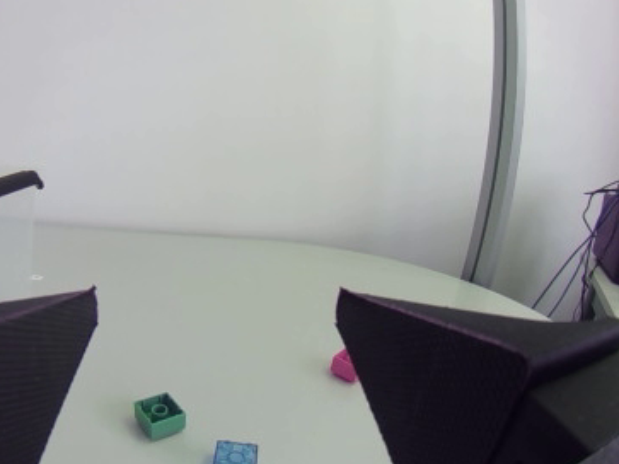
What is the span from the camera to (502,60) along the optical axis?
2.039 feet

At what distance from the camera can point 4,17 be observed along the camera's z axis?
0.533 metres

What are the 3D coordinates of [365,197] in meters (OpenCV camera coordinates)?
(0.128, -0.077, 0.870)

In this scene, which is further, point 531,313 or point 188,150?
point 188,150

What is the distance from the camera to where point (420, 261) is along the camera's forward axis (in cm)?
96.4

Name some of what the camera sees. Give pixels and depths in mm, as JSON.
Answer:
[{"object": "cyan brick", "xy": [236, 463], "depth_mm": 242}, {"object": "green brick", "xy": [161, 413], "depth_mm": 281}]

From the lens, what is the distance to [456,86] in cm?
86.0

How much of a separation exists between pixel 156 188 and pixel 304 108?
349 millimetres

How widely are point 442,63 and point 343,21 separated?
0.267 meters

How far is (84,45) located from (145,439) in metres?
0.722

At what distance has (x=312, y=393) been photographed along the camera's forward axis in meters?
0.366

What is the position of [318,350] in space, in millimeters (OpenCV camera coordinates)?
(14, 138, 441)

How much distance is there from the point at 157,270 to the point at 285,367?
293 mm

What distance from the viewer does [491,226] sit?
0.692 meters

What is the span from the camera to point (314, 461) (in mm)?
278

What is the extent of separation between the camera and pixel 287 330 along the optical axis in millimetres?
477

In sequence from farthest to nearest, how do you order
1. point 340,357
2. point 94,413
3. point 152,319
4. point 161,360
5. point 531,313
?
point 531,313 → point 152,319 → point 340,357 → point 161,360 → point 94,413

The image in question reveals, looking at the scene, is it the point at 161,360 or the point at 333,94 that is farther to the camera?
the point at 333,94
